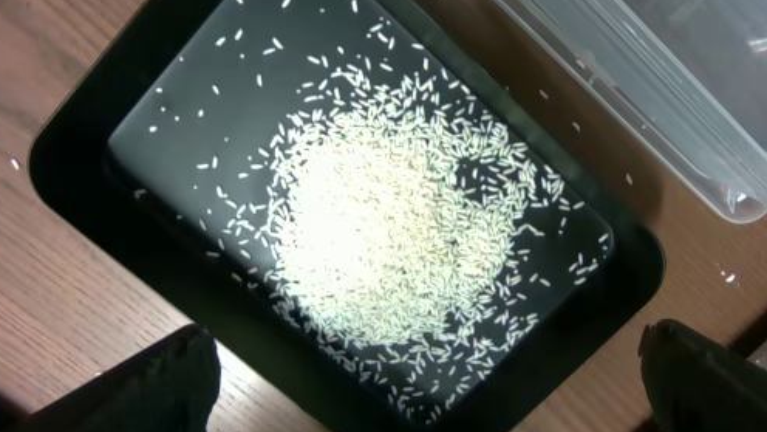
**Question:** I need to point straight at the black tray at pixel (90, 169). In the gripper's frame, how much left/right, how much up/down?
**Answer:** Left: 7.0 inches, then down: 1.7 inches.

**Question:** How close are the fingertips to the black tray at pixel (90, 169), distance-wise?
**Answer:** 9.7 inches.

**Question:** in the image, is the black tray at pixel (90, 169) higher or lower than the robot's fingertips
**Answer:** Higher.

